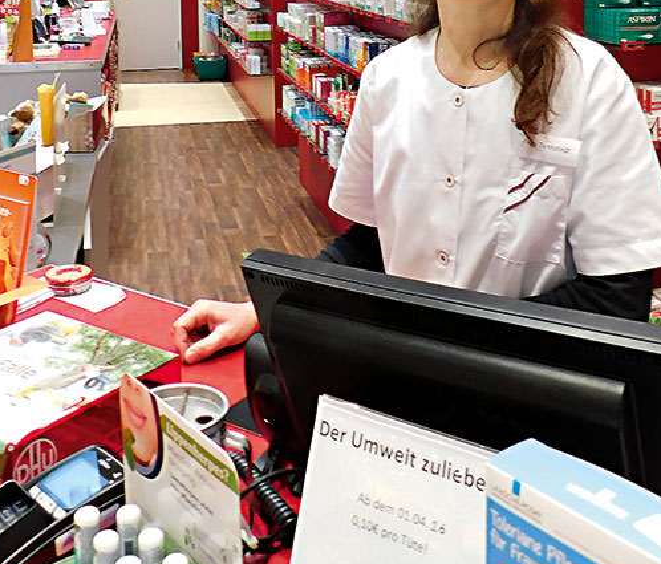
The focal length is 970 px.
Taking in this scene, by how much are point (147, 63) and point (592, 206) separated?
1510 centimetres

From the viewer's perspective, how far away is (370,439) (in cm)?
99

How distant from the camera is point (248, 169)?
8.57m

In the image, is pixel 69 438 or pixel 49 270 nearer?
pixel 69 438

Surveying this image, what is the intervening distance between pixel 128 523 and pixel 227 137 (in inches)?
361

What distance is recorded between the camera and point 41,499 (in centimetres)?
124

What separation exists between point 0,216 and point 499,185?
951 mm

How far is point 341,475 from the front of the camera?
1003 mm

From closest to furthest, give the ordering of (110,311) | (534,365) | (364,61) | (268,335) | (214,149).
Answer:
(534,365), (268,335), (110,311), (364,61), (214,149)

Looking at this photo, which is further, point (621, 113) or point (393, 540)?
point (621, 113)

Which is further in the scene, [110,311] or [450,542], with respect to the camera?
[110,311]

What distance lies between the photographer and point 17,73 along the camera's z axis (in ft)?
18.4

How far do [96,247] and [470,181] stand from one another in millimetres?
3391

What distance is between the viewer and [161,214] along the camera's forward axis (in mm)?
7116

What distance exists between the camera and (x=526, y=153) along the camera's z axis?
177cm

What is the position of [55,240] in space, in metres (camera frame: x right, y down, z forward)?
(-0.78, -0.12, 2.77)

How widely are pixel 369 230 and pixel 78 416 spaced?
33.4 inches

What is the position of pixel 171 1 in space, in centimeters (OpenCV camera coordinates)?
(-262, -462, 1579)

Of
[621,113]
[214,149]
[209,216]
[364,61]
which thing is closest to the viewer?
[621,113]

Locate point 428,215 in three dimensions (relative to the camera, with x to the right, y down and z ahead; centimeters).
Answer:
(19, -13, 191)

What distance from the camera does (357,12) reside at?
5653 millimetres

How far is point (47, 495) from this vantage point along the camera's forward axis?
1.25 metres

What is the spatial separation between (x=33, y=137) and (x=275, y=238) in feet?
10.7
